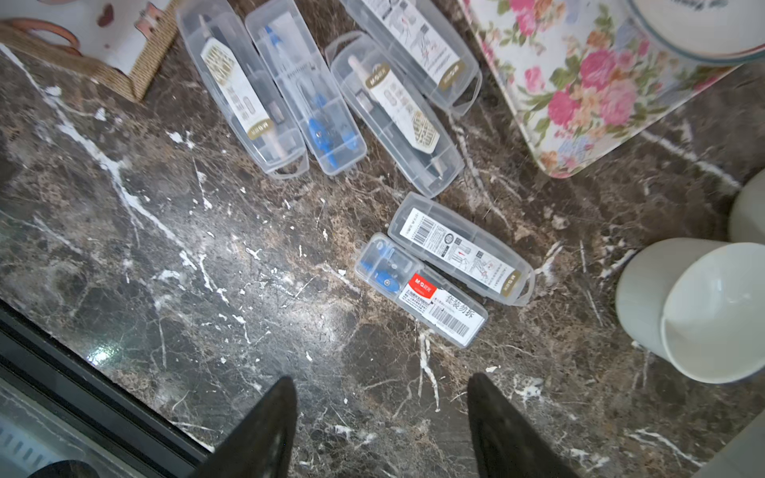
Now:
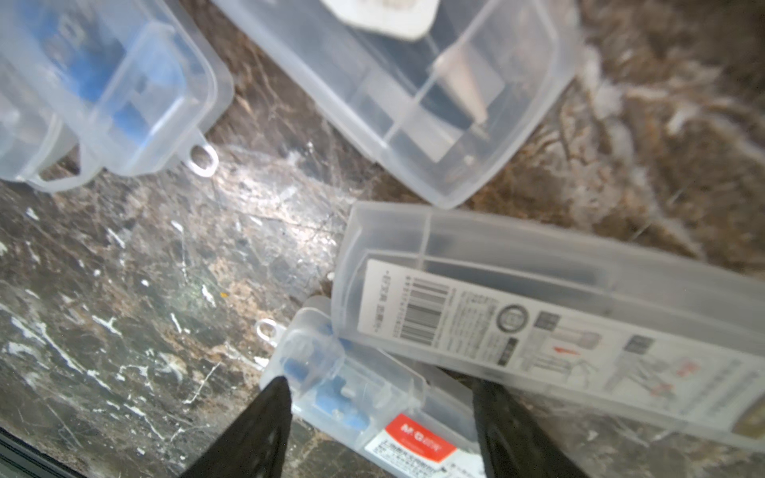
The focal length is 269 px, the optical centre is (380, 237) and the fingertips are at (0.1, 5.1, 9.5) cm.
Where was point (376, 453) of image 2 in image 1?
[403, 299]
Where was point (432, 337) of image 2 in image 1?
[424, 241]
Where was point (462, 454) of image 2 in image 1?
[439, 291]
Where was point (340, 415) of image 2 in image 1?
[389, 282]
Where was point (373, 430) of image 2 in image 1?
[403, 285]
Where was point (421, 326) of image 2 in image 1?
[421, 236]
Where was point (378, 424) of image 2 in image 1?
[405, 281]
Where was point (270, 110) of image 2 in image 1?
[376, 161]
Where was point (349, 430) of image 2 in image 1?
[392, 290]
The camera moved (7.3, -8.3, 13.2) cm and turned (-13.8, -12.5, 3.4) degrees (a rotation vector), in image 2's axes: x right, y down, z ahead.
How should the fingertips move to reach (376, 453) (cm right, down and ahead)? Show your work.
Same point in image 1: (403, 299)
Lens distortion: small
With the camera's turn undone = (403, 299) rotated by (13.8, 12.5, -3.4) degrees = (465, 231)
Parallax in y = 231 - 453 = -222 px
Pixels from centre = 231 - 237 = -6 px
Depth = (focal length * move down - pixels from centre * move ahead) / parallax = (269 * (-8.3) - (-6) * 13.2) / (-222) = (-2232.7 - (-79.2)) / (-222) = -2153.5 / (-222) = 9.7 cm
Right of the camera ~ -0.2 cm
Down from the camera ~ 7.3 cm
Offset = (right, down, depth) - fingertips = (-0.2, 7.3, 9.7) - (0.1, 5.1, 9.5) = (-0.3, 2.2, 0.2) cm
Between the fingers? no
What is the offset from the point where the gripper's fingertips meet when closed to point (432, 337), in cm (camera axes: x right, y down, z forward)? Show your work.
Same point in image 1: (424, 241)
Lens distortion: small
With the camera's turn undone = (424, 241) rotated by (13.8, 12.5, -3.4) degrees = (488, 168)
Parallax in y = 168 - 337 = -169 px
Pixels from centre = 168 - 237 = -69 px
Depth = (focal length * move down - pixels from centre * move ahead) / parallax = (269 * (-8.3) - (-69) * 13.2) / (-169) = (-2232.7 - (-910.8)) / (-169) = -1321.9 / (-169) = 7.8 cm
Right of the camera ~ 1.5 cm
Down from the camera ~ 2.7 cm
Offset = (right, down, depth) - fingertips = (1.5, 2.7, 7.8) - (0.1, 5.1, 9.5) = (1.4, -2.4, -1.7) cm
Between the fingers? no
